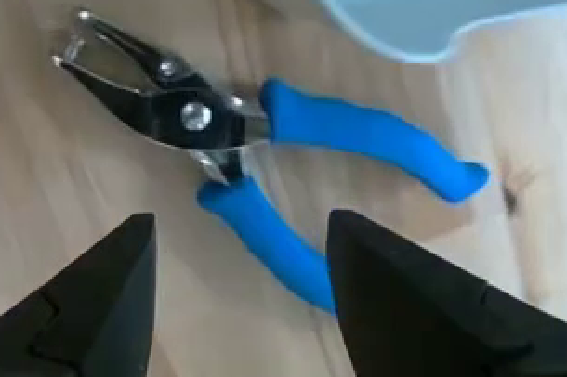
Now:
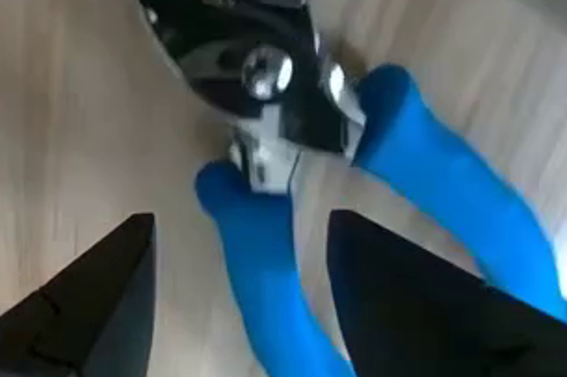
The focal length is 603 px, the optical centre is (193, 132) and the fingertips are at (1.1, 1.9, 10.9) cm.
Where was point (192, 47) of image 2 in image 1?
[151, 120]
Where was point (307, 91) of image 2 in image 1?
[223, 116]
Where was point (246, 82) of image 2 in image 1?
[187, 122]
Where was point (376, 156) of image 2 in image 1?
[282, 126]
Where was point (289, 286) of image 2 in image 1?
[283, 231]
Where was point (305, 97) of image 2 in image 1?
[223, 115]
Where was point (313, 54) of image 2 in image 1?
[216, 96]
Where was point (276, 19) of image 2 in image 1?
[186, 87]
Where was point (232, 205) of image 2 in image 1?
[222, 198]
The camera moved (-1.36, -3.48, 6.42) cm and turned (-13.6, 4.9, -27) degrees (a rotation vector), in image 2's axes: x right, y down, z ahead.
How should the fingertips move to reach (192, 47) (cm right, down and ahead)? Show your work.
In image 1: (151, 120)
Lens distortion: small
Without the rotation = (151, 120) rotated by (13.6, -4.9, 27) degrees = (143, -53)
Shift in y = -53 − 47 = -100 px
Pixels from centre = -53 − 132 = -185 px
Depth = (focal length × move down − pixels from centre × move ahead) ÷ shift = (603 × (-3.48) − (-185) × 6.42) ÷ (-100) = (-2098.44 − (-1187.7)) ÷ (-100) = -910.74 ÷ (-100) = 9.1 cm
Right of the camera = (x − centre x) × depth ÷ focal length = (192 − 193) × 9.1 ÷ 603 = 0.0 cm
Down from the camera = (y − centre y) × depth ÷ focal length = (47 − 132) × 9.1 ÷ 603 = -1.3 cm
Offset = (right, down, depth) − fingertips = (0.0, -1.3, 9.1) − (1.1, 1.9, 10.9) = (-1.1, -3.2, -1.8) cm
Between the fingers? no
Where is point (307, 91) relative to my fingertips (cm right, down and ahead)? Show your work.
In image 1: (223, 116)
Lens distortion: small
Without the rotation = (223, 116) rotated by (13.6, -4.9, 27) degrees = (211, -21)
Shift in y = -21 − 91 = -112 px
Pixels from centre = -21 − 132 = -153 px
Depth = (focal length × move down − pixels from centre × move ahead) ÷ shift = (603 × (-3.48) − (-153) × 6.42) ÷ (-112) = (-2098.44 − (-982.26)) ÷ (-112) = -1116.18 ÷ (-112) = 10.0 cm
Right of the camera = (x − centre x) × depth ÷ focal length = (307 − 193) × 10.0 ÷ 603 = 1.9 cm
Down from the camera = (y − centre y) × depth ÷ focal length = (91 − 132) × 10.0 ÷ 603 = -0.7 cm
Offset = (right, down, depth) − fingertips = (1.9, -0.7, 10.0) − (1.1, 1.9, 10.9) = (0.8, -2.6, -0.9) cm
Between the fingers? no
